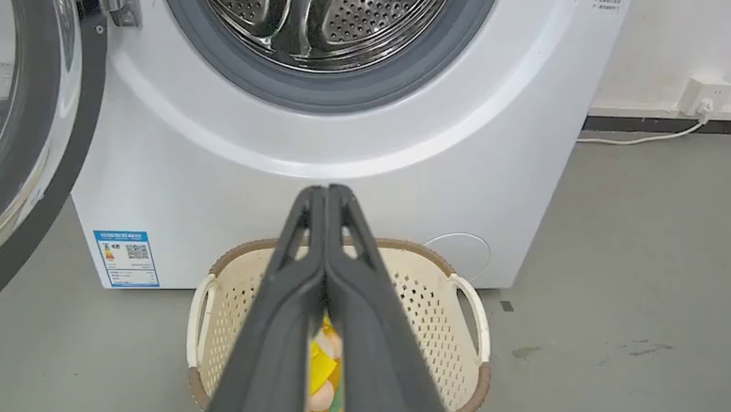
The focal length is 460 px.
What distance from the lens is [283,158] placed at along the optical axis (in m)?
0.550

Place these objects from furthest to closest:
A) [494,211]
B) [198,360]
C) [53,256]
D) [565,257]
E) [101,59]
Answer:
1. [565,257]
2. [53,256]
3. [494,211]
4. [198,360]
5. [101,59]

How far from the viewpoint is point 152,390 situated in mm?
573

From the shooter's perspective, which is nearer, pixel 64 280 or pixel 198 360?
pixel 198 360

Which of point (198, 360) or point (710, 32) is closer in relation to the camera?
point (198, 360)

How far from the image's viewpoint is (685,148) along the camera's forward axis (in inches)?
46.92

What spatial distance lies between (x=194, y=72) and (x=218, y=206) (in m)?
0.171

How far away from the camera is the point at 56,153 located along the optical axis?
0.958 feet

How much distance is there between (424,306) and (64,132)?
0.464 meters

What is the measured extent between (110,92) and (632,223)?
3.091 ft

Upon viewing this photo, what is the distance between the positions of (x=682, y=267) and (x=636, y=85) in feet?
1.693

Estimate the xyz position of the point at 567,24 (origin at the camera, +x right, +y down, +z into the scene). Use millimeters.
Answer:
(204, -184, 465)

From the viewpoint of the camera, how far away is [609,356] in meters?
0.691

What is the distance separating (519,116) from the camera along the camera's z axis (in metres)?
0.527

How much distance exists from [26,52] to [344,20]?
584 mm

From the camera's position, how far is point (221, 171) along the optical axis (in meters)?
0.536

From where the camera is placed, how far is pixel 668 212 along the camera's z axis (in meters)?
0.979

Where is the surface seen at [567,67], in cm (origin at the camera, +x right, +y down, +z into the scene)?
(21.5, -14.8, 49.4)

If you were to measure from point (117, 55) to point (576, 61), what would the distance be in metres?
0.481

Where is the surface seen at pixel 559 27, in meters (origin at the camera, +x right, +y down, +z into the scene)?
(0.199, -0.184, 0.472)

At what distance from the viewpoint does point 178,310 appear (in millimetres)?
664

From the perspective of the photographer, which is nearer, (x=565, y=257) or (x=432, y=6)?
(x=432, y=6)

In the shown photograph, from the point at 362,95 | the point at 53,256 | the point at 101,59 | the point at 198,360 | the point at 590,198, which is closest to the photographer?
the point at 101,59
